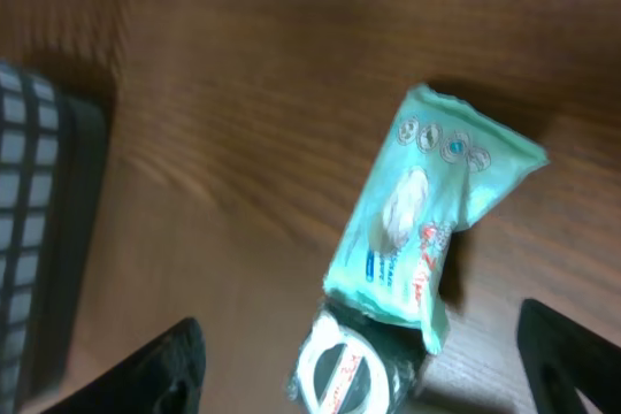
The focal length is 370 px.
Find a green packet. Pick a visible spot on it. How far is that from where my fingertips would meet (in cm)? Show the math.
Where the fingertips would meet: at (348, 342), depth: about 9.5 cm
Green packet: at (453, 161), depth: about 16.2 cm
Forward = object depth - fingertip depth = 16.2 - 9.5 = 6.7 cm
Right of the fingertips: about 4.5 cm
Down from the fingertips: about -5.4 cm
Straight-line distance = sqrt(forward^2 + right^2 + down^2) = sqrt(6.7^2 + 4.5^2 + (-5.4)^2) = 9.7 cm
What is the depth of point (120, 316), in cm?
34.5
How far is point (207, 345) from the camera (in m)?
0.288
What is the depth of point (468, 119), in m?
0.164
